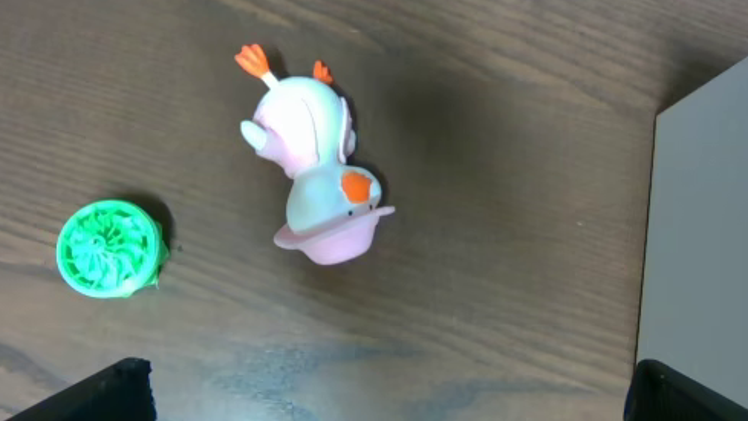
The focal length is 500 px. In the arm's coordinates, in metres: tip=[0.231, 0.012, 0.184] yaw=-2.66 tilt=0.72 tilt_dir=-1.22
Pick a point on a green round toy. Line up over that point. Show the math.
Green round toy: pixel (112, 253)
Where the gripper would land: (342, 355)
Gap right in the image ≈ -0.121 m
Gap up in the image ≈ 0.051 m
Image right, in the arm's axes = (cos(yaw), sin(yaw)) = (cos(-2.66), sin(-2.66)) = (-0.886, -0.463)
Image up, in the arm's axes = (-sin(yaw), cos(yaw)) = (0.463, -0.886)
Move = gap right × image right + gap up × image up = -0.121 × (-0.886, -0.463) + 0.051 × (0.463, -0.886) = (0.131, 0.011) m
Target = tip + move = (0.231, 0.012) + (0.131, 0.011) = (0.362, 0.023) m
Length of the move = √(0.131² + 0.011²) = 0.131 m
Lined up before the move (within 0.02 m)? 0.131 ≥ 0.02, so no
